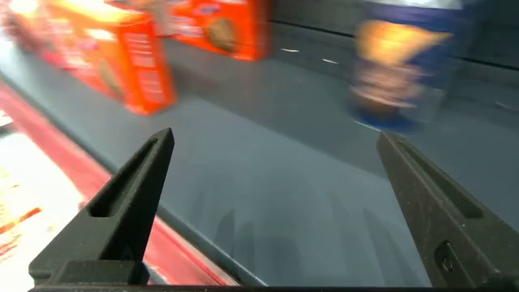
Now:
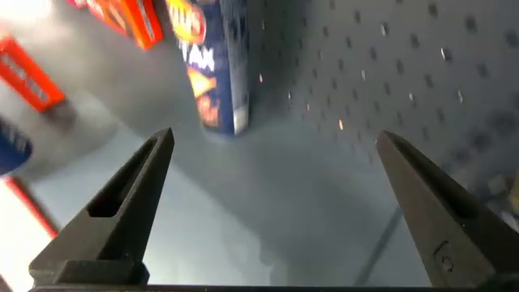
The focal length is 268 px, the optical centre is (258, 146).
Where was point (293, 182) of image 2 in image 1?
[469, 142]
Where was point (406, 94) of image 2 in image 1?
out of view
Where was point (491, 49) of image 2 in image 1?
out of view
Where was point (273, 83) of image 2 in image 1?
hidden
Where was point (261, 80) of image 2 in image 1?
hidden
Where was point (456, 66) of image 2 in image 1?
out of view
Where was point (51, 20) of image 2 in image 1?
hidden
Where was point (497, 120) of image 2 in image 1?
out of view
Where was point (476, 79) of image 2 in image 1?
out of view
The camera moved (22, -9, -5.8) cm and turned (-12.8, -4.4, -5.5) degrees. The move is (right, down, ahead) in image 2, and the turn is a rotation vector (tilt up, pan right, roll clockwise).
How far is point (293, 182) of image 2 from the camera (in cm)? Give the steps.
Match in image 1: (469, 142)
Lens distortion: small
With the camera's turn undone = (469, 142) rotated by (12.8, 4.4, 5.5) degrees = (512, 102)
Shift in x = 512 - 293 = 219 px
Pixels from centre = 512 - 258 = 254 px
Depth = (focal length · move right - pixels from centre · move ahead) / shift = (268 · 22 - 254 · (-5.8)) / 219 = (5896 - (-1473.2)) / 219 = 7369.2 / 219 = 33.6 cm
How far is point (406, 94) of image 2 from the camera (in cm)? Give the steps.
Match in image 1: out of view, so can't triangulate
Depth ≈ 25.2 cm
